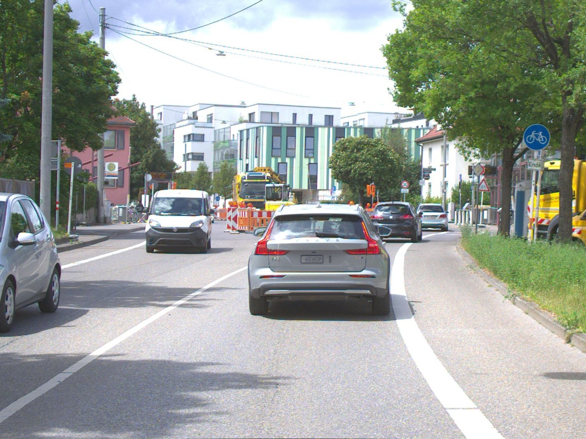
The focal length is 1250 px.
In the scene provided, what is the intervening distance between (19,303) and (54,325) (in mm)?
1054

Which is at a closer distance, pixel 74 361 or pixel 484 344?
pixel 74 361

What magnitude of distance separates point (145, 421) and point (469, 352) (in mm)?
4951

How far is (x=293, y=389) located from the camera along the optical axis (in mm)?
10206

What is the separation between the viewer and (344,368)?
1148 centimetres

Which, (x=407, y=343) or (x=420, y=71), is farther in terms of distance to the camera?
(x=420, y=71)

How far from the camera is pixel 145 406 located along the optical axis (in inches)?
364

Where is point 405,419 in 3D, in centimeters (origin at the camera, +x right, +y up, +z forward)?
(80, -141, 895)

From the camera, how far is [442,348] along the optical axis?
1324 centimetres

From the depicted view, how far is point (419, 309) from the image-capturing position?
17.7 meters

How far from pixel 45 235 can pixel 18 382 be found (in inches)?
203

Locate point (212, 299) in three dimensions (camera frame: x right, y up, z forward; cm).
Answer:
(-124, -123, 1934)

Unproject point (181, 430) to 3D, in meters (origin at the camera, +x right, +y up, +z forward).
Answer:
(-0.74, -1.39, 8.33)

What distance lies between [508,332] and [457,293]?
5.71 m

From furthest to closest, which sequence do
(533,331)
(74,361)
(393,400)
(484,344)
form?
1. (533,331)
2. (484,344)
3. (74,361)
4. (393,400)

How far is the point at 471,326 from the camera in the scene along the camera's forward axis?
15.4 meters

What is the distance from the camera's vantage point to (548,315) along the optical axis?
52.2ft

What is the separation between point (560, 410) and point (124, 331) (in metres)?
6.37

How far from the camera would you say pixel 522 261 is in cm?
2032

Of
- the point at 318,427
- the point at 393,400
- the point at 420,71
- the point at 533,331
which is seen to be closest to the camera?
the point at 318,427

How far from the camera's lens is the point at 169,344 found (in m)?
13.3

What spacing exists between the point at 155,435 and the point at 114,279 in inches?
630

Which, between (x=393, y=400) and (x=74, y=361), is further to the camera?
(x=74, y=361)
